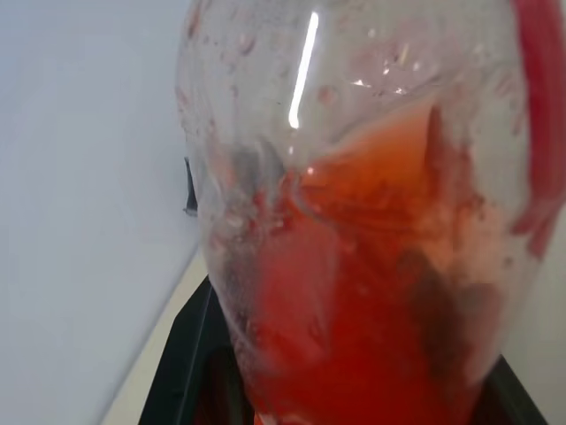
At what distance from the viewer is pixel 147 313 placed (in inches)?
19.90

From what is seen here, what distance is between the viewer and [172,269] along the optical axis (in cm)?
51.8

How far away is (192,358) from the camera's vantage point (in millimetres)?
61

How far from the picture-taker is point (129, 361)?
0.500 metres

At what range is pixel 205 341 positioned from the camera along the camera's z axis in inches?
2.45

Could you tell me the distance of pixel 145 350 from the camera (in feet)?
1.674

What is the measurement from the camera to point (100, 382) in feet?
1.569
